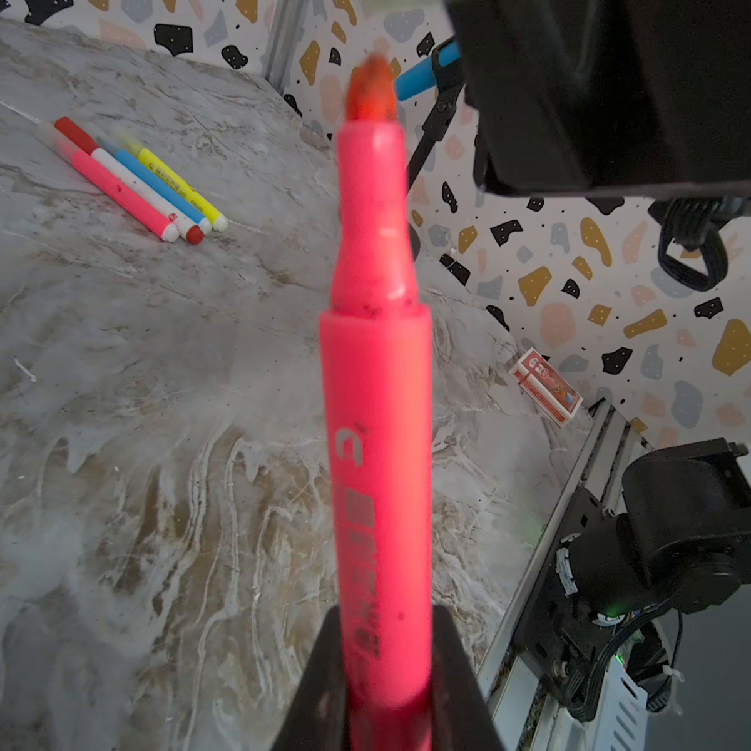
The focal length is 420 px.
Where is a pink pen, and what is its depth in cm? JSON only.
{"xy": [154, 220], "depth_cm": 35.0}
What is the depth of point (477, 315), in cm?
56.9
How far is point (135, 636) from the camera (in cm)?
20.0
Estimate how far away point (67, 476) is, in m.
0.223
